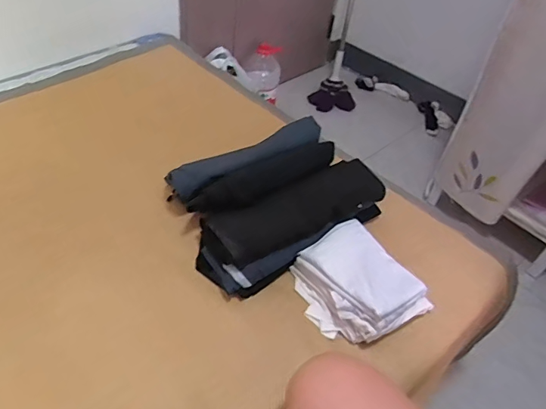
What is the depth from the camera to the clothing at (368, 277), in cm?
72.8
